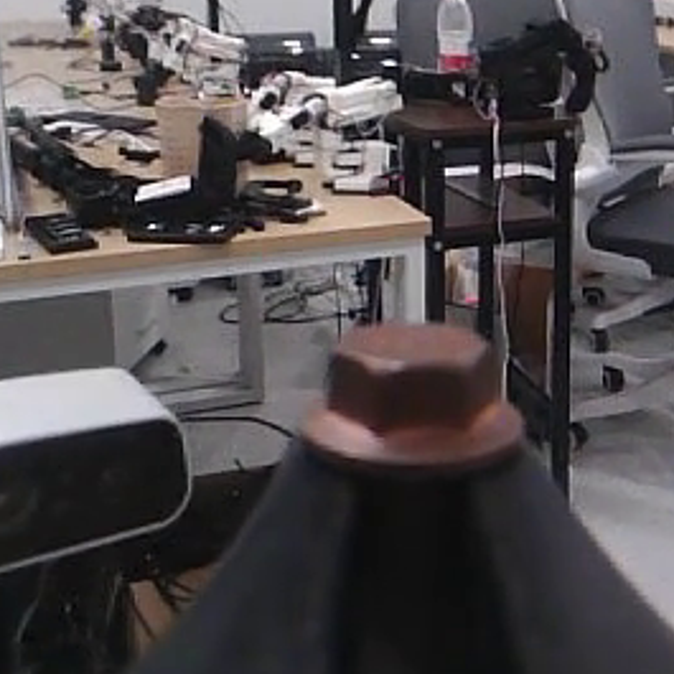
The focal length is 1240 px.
Prompt: Would a ruler show the rusty bolt at (413, 392) as wider than 4 cm?
Response: Nope.

Prompt: Camera-to-rusty bolt at (413, 392) range, in cm? Leave out the unit.
Response: 10.8

